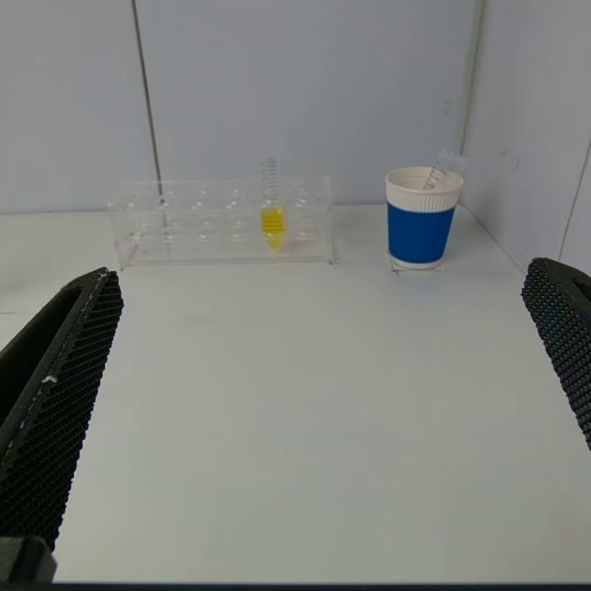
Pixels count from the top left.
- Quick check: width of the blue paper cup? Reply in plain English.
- From the image, the width of the blue paper cup is estimated at 2.5 inches.
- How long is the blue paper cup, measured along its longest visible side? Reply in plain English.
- At its longest, the blue paper cup measures roughly 4.4 inches.
